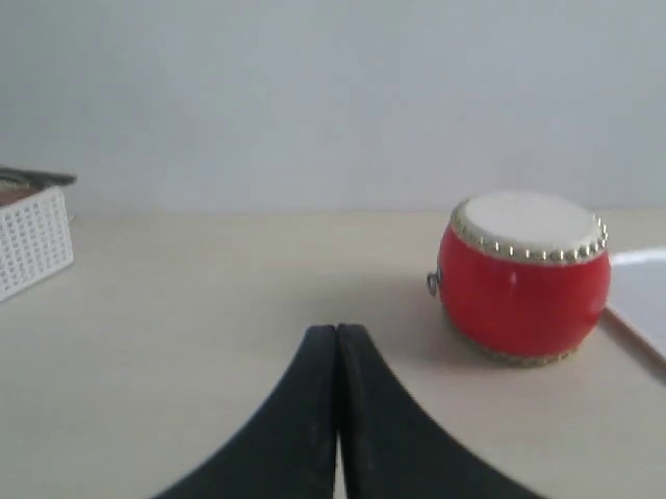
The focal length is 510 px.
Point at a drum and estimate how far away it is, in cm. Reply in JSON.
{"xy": [521, 280], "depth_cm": 38.7}
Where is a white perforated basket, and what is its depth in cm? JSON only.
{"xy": [35, 241], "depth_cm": 54.2}
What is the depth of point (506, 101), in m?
0.624
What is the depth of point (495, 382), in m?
0.411
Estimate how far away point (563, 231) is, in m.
0.403
